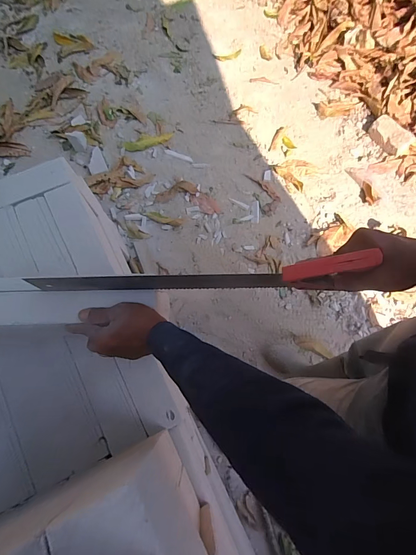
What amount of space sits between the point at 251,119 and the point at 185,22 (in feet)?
2.412

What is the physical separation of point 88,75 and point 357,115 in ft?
4.493

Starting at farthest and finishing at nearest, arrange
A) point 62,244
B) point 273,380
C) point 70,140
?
1. point 70,140
2. point 62,244
3. point 273,380

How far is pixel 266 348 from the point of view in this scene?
4.070ft

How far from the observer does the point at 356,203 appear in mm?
1439

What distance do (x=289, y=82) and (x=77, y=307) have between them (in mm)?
1660

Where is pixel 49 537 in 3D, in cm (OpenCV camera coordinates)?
(-11.9, 19.5, 24.0)

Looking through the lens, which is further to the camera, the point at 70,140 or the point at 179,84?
the point at 179,84

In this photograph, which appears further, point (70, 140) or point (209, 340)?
point (70, 140)

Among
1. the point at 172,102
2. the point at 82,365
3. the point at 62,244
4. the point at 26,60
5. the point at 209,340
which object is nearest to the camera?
the point at 82,365

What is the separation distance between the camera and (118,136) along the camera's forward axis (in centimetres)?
150.7

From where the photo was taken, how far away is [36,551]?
0.795 ft

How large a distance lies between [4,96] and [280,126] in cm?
143.7

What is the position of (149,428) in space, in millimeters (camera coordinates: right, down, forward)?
(-113, 293, 618)

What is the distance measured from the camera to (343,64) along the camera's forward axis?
1602 millimetres

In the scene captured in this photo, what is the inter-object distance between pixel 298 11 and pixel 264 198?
108.1 centimetres

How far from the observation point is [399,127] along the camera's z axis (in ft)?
4.823

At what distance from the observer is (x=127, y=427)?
2.036 feet

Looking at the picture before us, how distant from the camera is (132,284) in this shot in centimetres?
49.3

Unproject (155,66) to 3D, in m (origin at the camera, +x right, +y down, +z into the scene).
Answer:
(-0.272, -1.100, 1.667)

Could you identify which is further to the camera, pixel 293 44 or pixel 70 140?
pixel 293 44

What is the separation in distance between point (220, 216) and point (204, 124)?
515 mm

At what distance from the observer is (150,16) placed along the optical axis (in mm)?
1807
